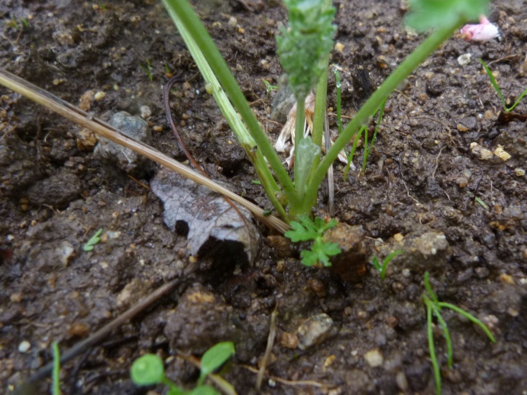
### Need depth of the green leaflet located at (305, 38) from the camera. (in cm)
12.7

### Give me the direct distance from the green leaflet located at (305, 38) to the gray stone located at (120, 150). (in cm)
7.0

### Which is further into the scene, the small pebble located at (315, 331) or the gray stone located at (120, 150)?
gray stone

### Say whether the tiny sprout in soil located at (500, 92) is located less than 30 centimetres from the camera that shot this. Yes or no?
yes

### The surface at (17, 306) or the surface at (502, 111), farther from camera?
surface at (502, 111)

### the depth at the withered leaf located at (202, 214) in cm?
15.6

